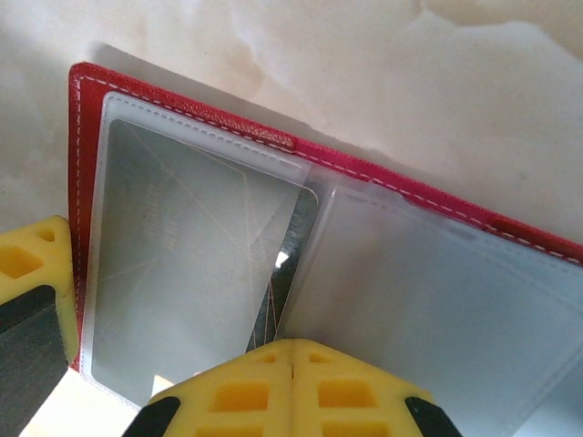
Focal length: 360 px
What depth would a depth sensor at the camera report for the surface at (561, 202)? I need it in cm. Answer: 6.9 centimetres.
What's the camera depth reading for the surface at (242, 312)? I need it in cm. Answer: 9.7 centimetres.
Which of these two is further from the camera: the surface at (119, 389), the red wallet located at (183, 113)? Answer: The surface at (119, 389).
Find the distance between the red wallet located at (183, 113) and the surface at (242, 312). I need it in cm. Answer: 5.3 centimetres.
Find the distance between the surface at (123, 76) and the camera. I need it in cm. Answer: 8.5 centimetres.
